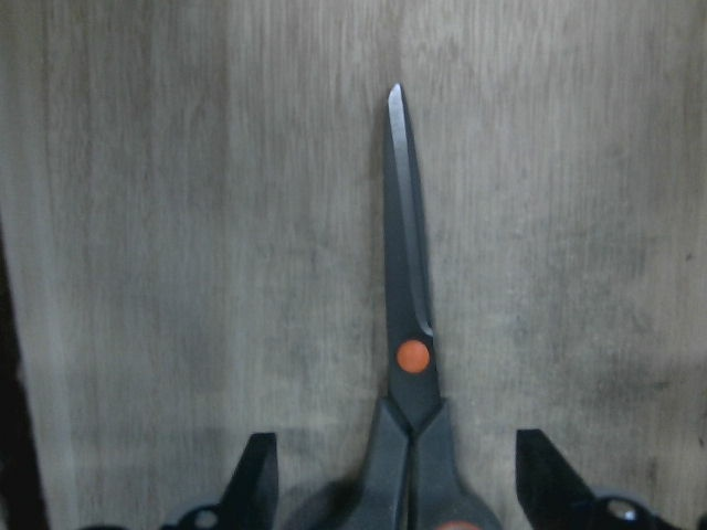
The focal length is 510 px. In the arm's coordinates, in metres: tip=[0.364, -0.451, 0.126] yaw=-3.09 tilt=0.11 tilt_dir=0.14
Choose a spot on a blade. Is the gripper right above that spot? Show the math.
Blade: pixel (413, 389)
Where the gripper would land: (394, 448)
Gap right in the image ≈ 0.006 m
Gap up in the image ≈ 0.020 m
Image right, in the arm's axes = (cos(yaw), sin(yaw)) = (cos(-3.09), sin(-3.09)) = (-0.999, -0.052)
Image up, in the arm's axes = (-sin(yaw), cos(yaw)) = (0.052, -0.999)
Move = gap right × image right + gap up × image up = 0.006 × (-0.999, -0.052) + 0.020 × (0.052, -0.999) = (-0.005, -0.020) m
Goal = tip + move = (0.364, -0.451) + (-0.005, -0.020) = (0.359, -0.471) m
Length of the move = √((-0.005)² + (-0.020)²) = 0.021 m
Lined up (within 0.02 m)? 0.021 ≥ 0.02, so no
